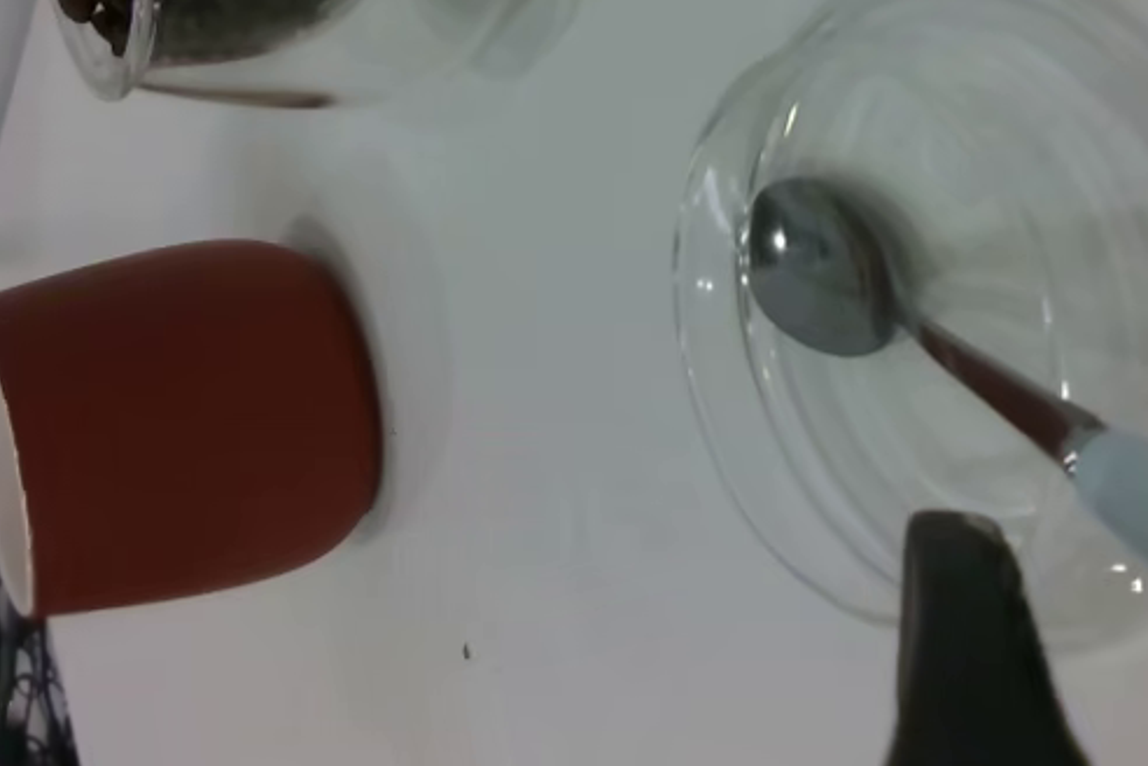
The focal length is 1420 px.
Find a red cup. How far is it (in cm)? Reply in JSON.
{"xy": [176, 412], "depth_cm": 34.5}
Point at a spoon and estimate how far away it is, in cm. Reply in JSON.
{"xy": [822, 272], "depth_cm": 21.1}
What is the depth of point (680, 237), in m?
0.25
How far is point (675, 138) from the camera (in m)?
0.25
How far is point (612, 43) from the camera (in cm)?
26.0
